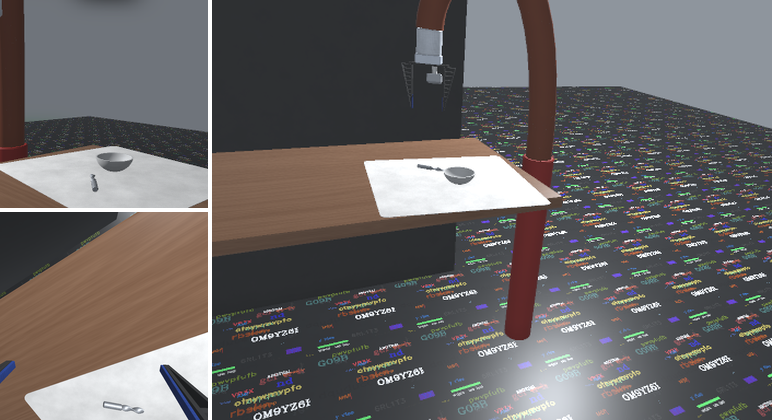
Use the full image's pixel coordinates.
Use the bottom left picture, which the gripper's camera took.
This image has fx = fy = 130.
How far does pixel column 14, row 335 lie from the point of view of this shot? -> 20.3 cm.
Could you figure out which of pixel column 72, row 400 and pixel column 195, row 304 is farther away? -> Pixel column 72, row 400.
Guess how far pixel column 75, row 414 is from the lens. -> 25.8 cm.
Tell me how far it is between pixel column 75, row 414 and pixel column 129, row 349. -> 17.4 cm.
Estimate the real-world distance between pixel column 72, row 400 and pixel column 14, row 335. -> 15.5 cm.
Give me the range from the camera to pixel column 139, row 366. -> 22.1 cm.
